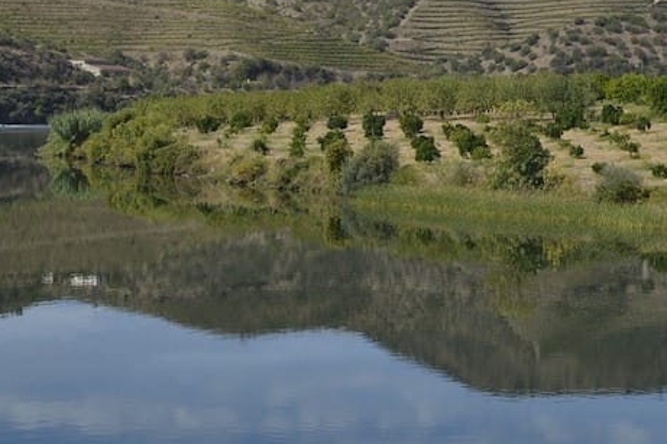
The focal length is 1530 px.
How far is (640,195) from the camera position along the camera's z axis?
1645 inches

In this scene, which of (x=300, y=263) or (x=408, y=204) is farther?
(x=408, y=204)

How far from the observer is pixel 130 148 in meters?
72.4

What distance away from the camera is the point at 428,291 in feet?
107

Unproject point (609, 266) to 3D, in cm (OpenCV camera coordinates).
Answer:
(637, 104, 3523)

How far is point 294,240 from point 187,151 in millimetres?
26135

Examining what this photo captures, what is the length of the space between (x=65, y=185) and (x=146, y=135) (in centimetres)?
922

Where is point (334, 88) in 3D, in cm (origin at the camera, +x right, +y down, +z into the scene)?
(7, -664, 7639)

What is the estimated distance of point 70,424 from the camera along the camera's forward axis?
20.8m

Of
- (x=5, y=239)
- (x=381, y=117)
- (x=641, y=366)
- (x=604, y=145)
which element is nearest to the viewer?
(x=641, y=366)

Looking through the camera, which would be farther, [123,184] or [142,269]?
[123,184]

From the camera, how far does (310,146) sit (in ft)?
212

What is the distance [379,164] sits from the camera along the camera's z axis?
171 feet

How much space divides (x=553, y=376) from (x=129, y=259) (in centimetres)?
1709

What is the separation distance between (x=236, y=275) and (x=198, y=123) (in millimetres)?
41076

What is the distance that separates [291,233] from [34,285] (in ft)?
35.2

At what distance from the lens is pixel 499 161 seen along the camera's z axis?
47.7 m

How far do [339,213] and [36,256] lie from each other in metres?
12.1

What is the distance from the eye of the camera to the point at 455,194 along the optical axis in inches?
1786

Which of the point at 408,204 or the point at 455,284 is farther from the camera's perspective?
the point at 408,204

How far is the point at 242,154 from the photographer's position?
6384 cm

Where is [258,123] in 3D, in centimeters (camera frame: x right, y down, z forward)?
(-379, -496, 7729)

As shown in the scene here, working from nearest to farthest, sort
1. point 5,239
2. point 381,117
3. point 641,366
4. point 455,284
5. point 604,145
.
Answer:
1. point 641,366
2. point 455,284
3. point 5,239
4. point 604,145
5. point 381,117
